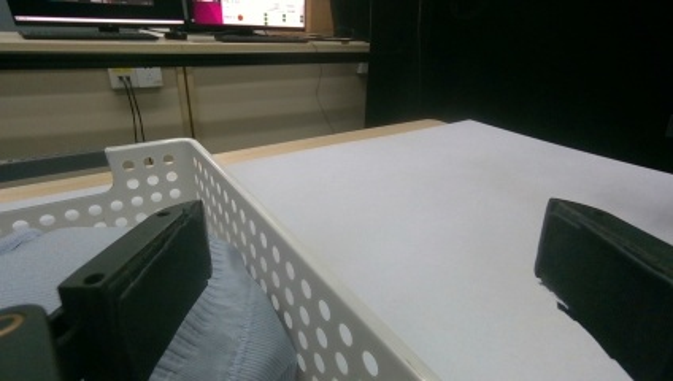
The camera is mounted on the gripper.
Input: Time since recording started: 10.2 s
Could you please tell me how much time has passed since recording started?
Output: 10.2 seconds
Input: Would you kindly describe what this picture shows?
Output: A white perforated basket holding light blue fabric sits on a white-covered table between two dark gripper fingers, with screens on a desk in the background.
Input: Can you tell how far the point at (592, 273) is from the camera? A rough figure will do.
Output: Roughly 72 millimetres
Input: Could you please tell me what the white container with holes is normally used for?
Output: It is normally used for holding and storing items such as laundry.
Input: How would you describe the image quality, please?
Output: Slightly soft and grainy, with a dark background.
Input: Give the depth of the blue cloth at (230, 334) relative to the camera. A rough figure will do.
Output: Roughly 152 millimetres
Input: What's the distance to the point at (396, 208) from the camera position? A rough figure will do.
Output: Roughly 370 millimetres
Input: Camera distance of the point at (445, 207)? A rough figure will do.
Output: Roughly 378 millimetres
